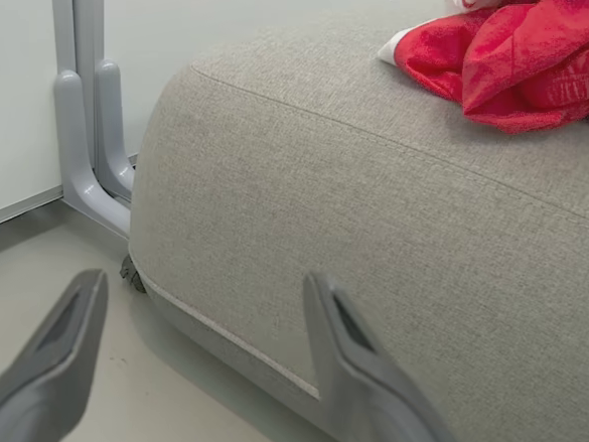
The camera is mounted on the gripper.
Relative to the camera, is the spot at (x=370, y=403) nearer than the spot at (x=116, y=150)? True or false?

True

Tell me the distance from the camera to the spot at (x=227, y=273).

About 16.5 inches

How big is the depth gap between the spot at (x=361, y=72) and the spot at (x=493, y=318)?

About 2.8 inches

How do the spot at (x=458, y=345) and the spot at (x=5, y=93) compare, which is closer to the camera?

The spot at (x=458, y=345)

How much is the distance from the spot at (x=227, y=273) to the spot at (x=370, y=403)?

About 13.7 inches

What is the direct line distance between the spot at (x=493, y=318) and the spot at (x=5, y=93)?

About 21.2 inches

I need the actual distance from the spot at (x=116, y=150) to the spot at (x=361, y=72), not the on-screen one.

About 17.8 inches

